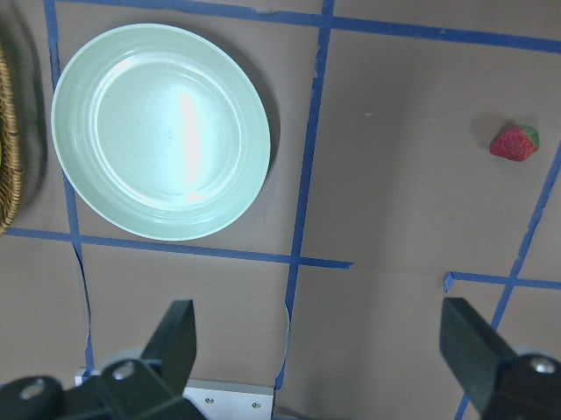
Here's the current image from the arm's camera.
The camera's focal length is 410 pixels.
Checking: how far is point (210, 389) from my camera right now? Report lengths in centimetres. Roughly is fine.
Maybe 51 centimetres.
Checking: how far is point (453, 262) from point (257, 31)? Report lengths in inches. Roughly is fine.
Roughly 12 inches in a straight line.
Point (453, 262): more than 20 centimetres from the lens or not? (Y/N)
Y
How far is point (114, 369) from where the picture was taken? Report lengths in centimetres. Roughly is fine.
Around 10 centimetres.
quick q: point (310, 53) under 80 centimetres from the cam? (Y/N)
Y
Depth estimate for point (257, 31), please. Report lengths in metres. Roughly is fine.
Somewhere near 0.35 metres.
